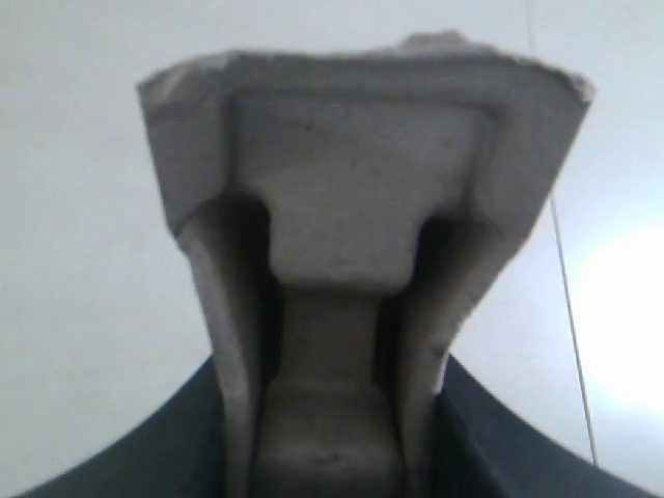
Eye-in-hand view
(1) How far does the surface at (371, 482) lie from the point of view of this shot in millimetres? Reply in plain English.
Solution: The photo places the surface at (371, 482) at a depth of 83 mm.
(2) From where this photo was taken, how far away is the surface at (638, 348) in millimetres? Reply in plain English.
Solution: Seen from the camera, the surface at (638, 348) lies at a depth of 487 mm.
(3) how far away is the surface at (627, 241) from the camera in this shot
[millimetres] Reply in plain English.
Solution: The distance between the lens and the surface at (627, 241) is 515 mm.
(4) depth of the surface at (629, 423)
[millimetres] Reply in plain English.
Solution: The surface at (629, 423) appears at a camera distance of 459 mm.
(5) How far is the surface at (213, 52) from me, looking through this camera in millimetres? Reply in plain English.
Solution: The z-distance from the camera to the surface at (213, 52) is 367 mm.
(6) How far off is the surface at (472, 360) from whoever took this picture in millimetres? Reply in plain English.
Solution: Along the camera's viewing axis, the surface at (472, 360) is 404 mm out.
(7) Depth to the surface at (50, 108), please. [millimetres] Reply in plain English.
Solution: The surface at (50, 108) has a depth from the camera of 315 mm.
